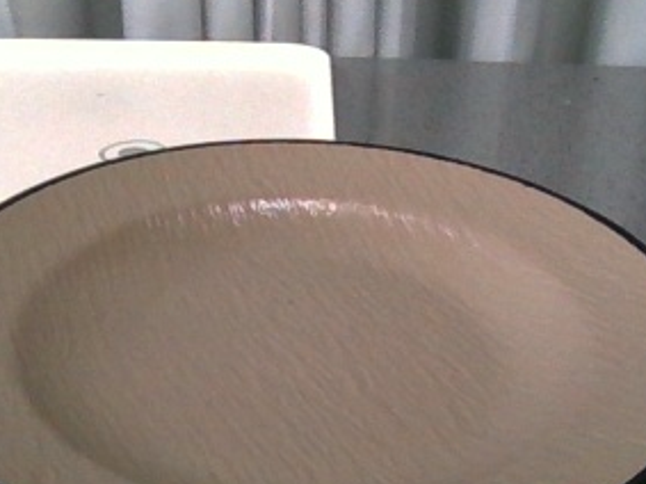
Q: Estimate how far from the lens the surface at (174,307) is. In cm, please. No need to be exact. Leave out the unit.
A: 30
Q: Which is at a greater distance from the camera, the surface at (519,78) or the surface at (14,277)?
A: surface at (519,78)
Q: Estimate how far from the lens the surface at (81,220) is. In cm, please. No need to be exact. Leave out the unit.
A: 30
